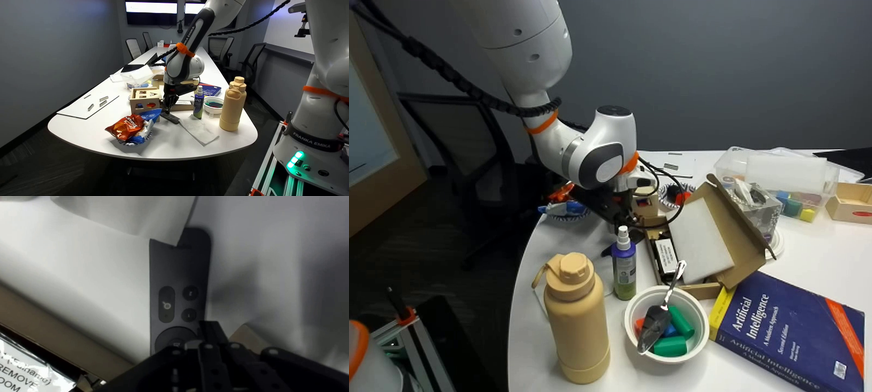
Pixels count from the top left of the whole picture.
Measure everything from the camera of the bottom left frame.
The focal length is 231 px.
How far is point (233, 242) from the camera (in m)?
0.176
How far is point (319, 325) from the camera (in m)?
0.217
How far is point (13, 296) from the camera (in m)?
0.172
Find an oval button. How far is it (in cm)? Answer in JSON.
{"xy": [167, 304], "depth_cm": 18.8}
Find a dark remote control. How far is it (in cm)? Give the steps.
Position in the image: (179, 268)
Edges: (149, 291), (206, 290)
Span in pixels = sqrt((206 - 149)^2 + (291 - 290)^2) = 57 px
Real span: about 4.5 cm
Depth = focal length * real span / span in pixels = 231 * 4.5 / 57 = 18.2 cm
